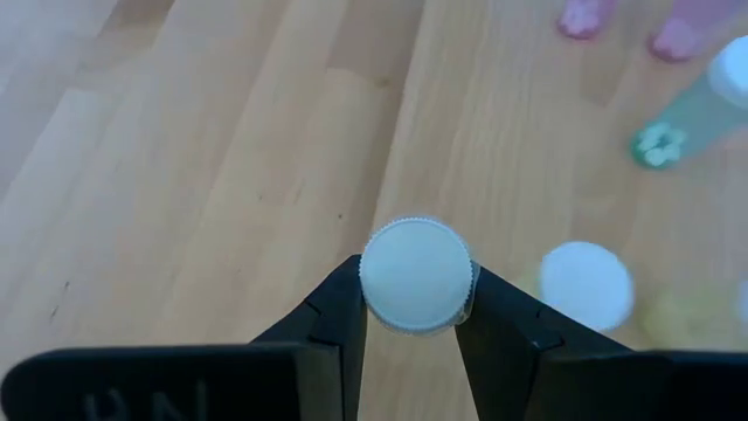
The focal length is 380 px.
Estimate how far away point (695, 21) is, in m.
0.18
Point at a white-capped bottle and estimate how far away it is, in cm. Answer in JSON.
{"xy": [416, 277], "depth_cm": 9.0}
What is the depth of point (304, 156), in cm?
25.1
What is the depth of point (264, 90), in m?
0.27
